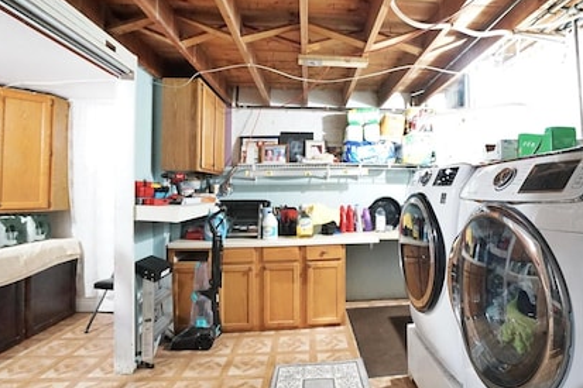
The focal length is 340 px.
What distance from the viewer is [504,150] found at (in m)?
1.68

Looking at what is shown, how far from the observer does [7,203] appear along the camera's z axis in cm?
320

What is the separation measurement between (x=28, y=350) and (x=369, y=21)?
11.5 ft

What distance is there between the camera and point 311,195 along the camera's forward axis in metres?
3.64

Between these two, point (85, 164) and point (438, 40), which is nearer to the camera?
point (438, 40)

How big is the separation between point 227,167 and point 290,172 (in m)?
0.65

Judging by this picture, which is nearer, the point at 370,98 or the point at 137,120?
the point at 137,120

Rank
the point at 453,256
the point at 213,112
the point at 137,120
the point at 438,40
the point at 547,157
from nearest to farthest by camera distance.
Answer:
the point at 547,157
the point at 453,256
the point at 438,40
the point at 137,120
the point at 213,112

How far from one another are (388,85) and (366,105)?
433 millimetres

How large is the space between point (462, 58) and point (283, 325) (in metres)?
2.68

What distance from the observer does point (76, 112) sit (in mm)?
3678

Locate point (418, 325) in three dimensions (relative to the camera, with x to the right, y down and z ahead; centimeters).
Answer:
(76, 76, 189)

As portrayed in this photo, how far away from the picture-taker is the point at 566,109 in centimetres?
193

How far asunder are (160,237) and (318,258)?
136 centimetres

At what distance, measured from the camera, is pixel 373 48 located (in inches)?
87.3

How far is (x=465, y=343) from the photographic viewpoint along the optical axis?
3.91ft

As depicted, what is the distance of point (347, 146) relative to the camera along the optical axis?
135 inches

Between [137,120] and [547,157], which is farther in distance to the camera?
[137,120]

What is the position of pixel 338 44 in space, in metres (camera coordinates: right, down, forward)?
(0.39, -1.17, 2.56)

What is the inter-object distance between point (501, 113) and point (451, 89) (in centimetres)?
94

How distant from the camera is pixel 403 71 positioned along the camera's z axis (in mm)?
2982

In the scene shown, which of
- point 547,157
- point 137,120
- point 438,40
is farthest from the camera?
point 137,120

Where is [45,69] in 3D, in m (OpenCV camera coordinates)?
(-1.77, -0.94, 2.84)
